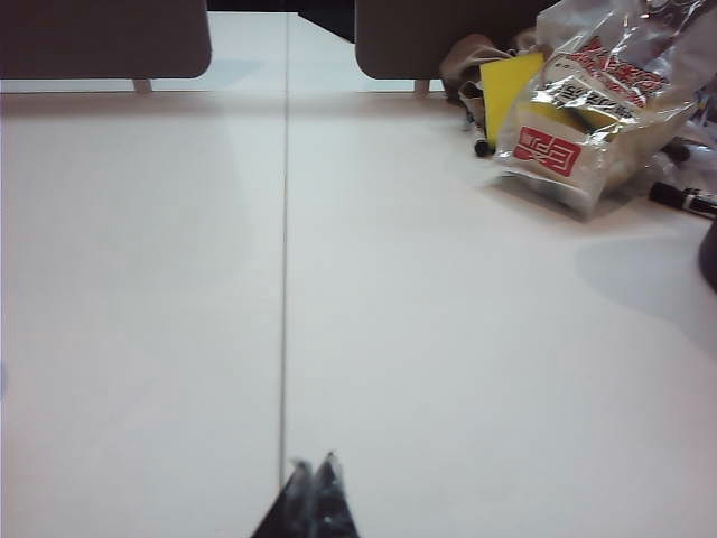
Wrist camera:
the crinkled bag at (594,101) camera distance: 17.8 inches
point (165,159) observed depth: 20.9 inches
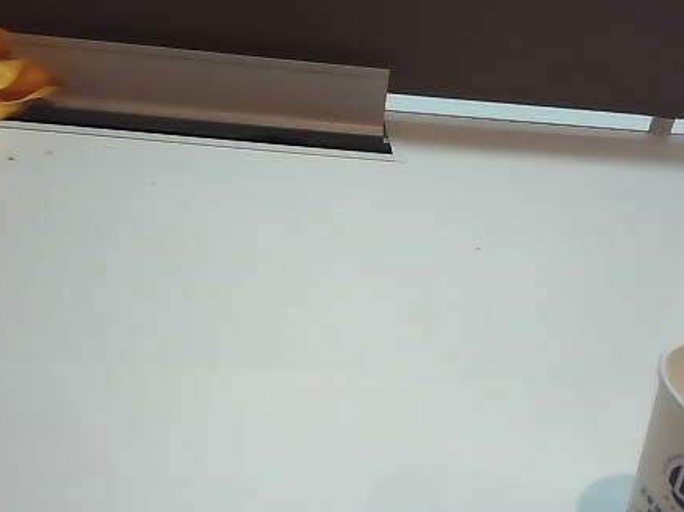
point (447,168) camera distance: 25.6 inches
point (126,297) observed depth: 16.3 inches
